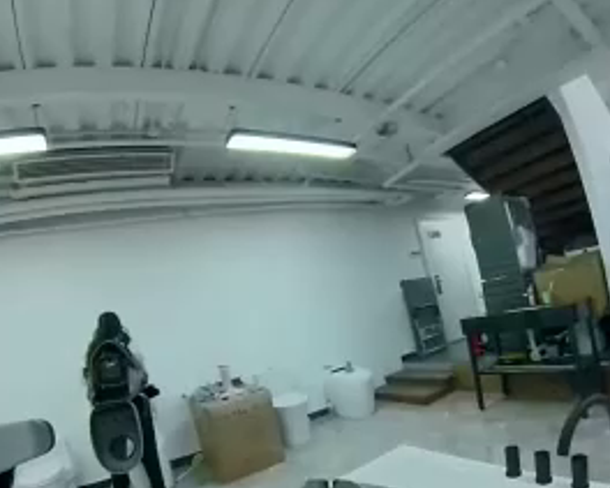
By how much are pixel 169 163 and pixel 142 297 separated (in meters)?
1.32

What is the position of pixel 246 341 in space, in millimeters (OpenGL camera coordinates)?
(-642, -1026, -3586)

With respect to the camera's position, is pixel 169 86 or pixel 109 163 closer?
pixel 169 86

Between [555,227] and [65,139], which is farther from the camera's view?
[555,227]

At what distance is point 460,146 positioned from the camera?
3.88m

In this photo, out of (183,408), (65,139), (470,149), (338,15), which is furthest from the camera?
(470,149)

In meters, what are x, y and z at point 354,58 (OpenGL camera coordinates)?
(0.354, 1.400, -2.513)

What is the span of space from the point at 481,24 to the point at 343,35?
3.349ft

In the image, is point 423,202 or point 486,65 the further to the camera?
point 423,202

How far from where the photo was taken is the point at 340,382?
11.652 feet

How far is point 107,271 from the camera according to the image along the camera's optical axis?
3154 mm

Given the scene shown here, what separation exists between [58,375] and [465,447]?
11.514 ft

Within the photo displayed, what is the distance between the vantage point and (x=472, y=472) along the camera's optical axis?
853 mm

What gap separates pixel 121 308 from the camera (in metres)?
3.11

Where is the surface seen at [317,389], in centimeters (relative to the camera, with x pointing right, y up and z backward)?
(13.8, -168.9, -378.6)

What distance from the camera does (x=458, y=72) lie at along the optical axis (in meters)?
2.80

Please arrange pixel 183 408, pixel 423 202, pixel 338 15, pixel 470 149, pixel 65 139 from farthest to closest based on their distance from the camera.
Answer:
pixel 423 202 > pixel 470 149 > pixel 183 408 > pixel 65 139 > pixel 338 15

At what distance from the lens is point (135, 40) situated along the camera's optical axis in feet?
6.26

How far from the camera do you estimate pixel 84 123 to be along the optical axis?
8.046 feet

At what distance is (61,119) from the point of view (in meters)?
2.31

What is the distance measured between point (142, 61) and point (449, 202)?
208.24 inches

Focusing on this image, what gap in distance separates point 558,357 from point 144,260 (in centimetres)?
400.6

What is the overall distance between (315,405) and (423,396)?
125.9 centimetres
